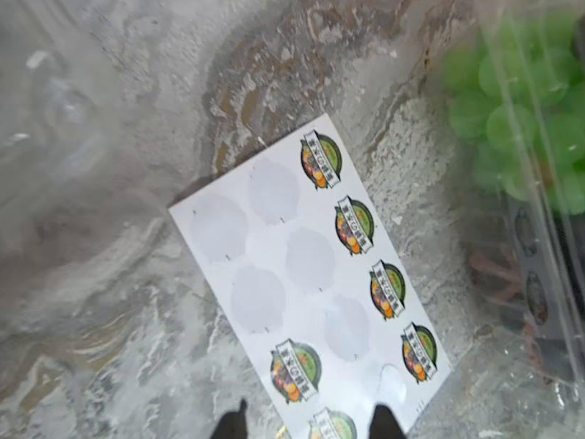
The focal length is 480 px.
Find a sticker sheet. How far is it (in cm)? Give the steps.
Pixel: (283, 229)
Opposite edges: (245, 348), (402, 264)
Size in pixels = sqrt((402 - 245)**2 + (348 - 264)**2) = 178 px
Real size ~ 7.1 cm
Depth = focal length * real size / size in pixels = 480 * 7.1 / 178 = 19.1 cm
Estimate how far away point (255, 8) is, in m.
0.19
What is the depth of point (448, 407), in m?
0.20
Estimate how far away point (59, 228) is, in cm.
15.7
